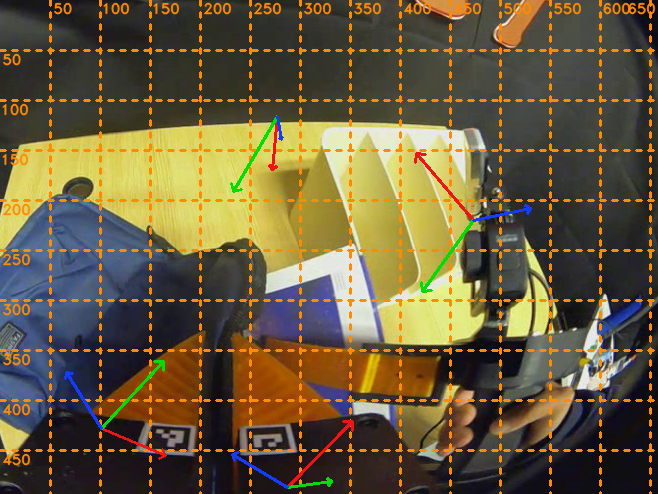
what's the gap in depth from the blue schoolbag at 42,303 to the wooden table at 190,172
272 mm.
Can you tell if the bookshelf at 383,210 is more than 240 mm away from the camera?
Yes.
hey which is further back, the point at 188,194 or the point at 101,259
The point at 188,194.
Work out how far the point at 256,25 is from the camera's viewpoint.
322 mm.
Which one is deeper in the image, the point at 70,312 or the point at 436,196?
The point at 436,196.
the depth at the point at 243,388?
99 mm.
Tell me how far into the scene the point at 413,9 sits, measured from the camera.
368 mm.
